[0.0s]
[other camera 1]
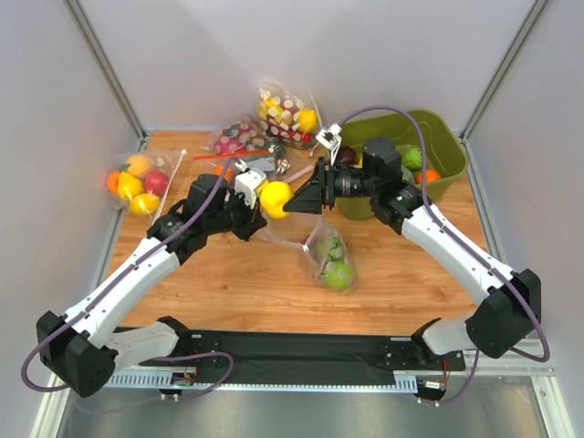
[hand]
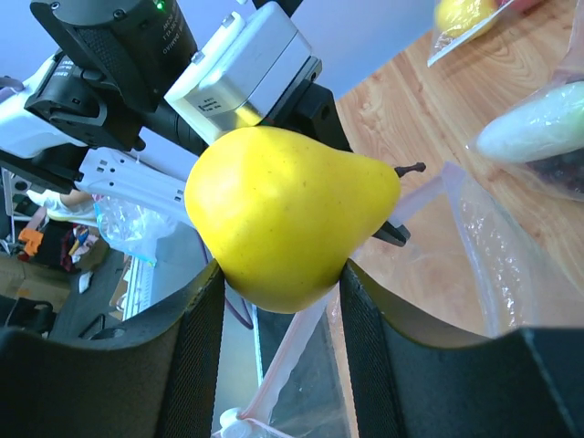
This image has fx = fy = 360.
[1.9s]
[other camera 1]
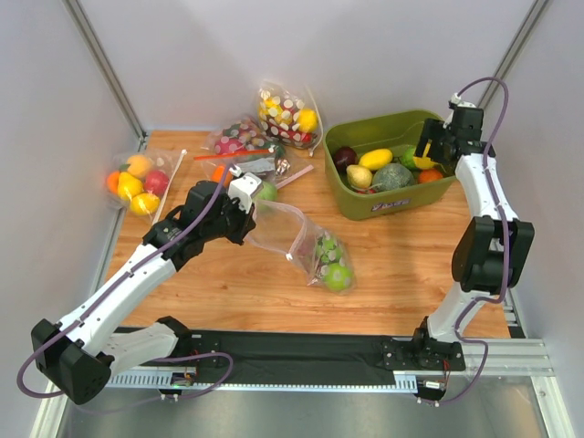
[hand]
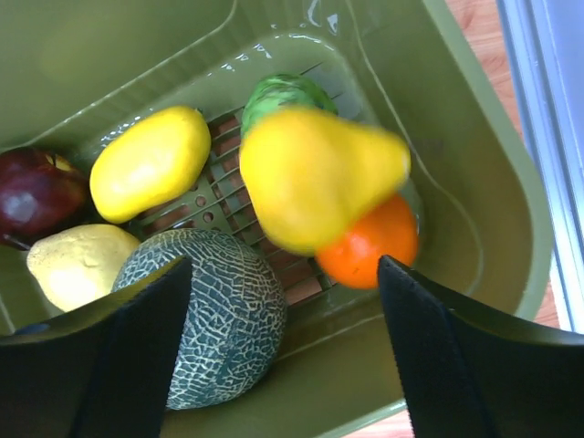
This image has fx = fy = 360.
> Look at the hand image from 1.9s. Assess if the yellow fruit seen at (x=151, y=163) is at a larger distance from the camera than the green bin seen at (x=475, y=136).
yep
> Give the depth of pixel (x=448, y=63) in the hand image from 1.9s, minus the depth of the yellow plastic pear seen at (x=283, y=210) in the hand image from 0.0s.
0.044 m
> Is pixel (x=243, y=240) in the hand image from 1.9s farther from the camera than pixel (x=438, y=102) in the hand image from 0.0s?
nope
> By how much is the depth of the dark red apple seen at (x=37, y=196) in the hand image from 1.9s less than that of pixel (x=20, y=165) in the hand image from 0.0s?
0.138 m
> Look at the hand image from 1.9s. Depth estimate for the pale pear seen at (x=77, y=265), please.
about 0.258 m
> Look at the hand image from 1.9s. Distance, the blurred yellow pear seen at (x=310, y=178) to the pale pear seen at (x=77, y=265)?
about 0.192 m
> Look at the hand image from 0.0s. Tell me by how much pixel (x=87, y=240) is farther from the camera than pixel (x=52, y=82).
about 3.520 m
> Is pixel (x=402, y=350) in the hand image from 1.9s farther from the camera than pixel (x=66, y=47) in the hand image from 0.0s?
nope
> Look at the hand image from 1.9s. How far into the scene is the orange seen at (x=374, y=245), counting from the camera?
about 0.219 m
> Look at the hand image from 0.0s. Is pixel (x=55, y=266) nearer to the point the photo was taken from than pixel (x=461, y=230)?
nope
